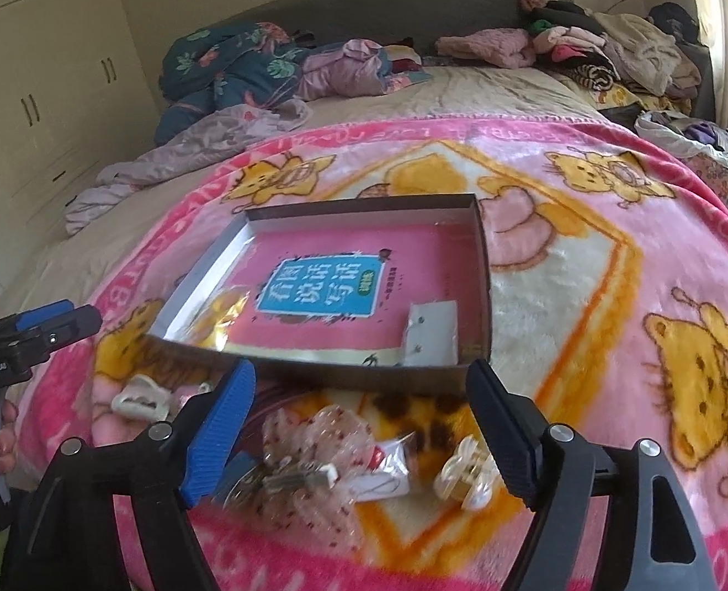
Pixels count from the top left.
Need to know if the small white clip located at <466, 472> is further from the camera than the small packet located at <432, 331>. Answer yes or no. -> no
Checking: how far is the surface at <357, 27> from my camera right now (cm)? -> 152.1
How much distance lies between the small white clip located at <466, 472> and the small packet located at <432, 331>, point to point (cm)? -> 11.5
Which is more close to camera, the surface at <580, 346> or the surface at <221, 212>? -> surface at <580, 346>
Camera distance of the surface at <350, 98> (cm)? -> 110.3
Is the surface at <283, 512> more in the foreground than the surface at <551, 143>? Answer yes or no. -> yes
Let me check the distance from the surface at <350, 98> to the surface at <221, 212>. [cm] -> 84.3
